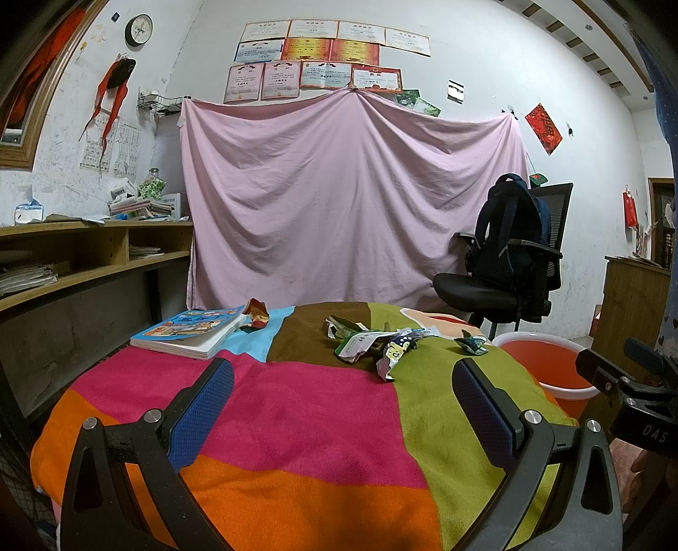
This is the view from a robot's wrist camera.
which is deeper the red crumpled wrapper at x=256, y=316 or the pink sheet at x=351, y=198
the pink sheet
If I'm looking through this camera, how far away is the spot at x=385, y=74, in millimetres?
1048 millimetres
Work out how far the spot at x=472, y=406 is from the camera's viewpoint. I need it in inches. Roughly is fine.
3 inches
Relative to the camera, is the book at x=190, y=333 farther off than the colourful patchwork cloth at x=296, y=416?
yes
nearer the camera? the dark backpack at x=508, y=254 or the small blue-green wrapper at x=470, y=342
the small blue-green wrapper
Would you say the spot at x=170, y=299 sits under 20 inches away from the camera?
no
